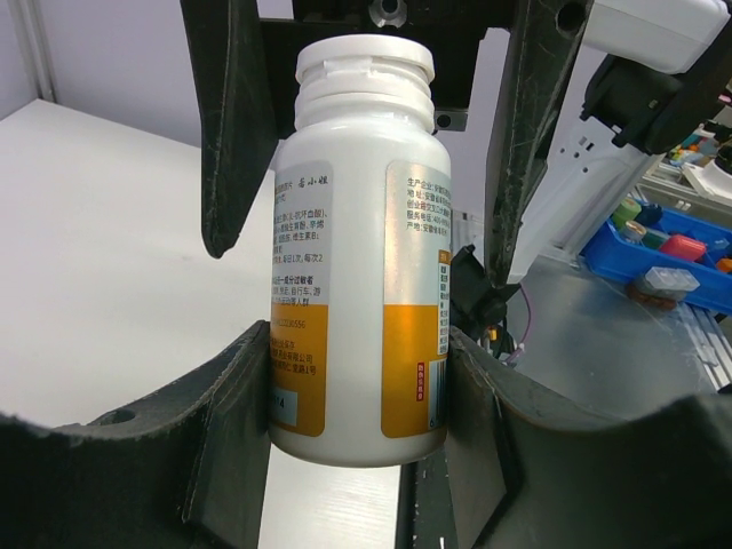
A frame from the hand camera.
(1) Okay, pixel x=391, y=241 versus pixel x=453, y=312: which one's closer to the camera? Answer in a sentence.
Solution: Pixel x=391, y=241 sits closer.
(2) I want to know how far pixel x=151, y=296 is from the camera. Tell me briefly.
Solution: 21.9 inches from the camera.
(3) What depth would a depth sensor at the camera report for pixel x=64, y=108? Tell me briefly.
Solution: About 30.4 inches.
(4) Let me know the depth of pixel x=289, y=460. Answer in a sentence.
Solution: I'd say 18.4 inches.
